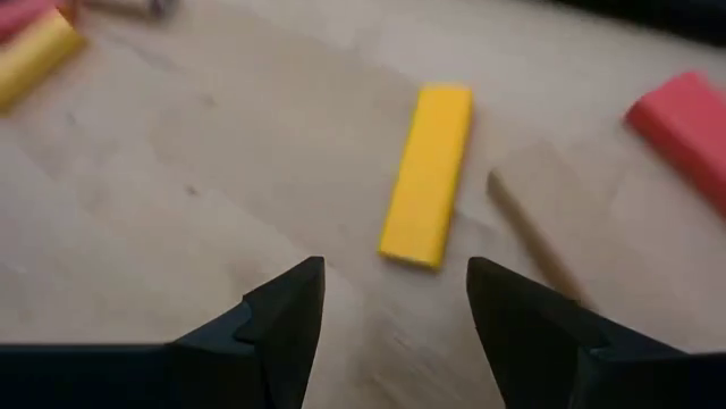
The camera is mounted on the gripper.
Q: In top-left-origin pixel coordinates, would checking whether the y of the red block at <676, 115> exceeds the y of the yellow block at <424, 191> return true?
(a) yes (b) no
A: b
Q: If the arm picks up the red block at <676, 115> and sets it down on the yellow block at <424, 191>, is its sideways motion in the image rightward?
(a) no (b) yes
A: a
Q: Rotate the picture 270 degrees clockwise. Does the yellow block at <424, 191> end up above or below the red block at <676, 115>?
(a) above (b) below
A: b
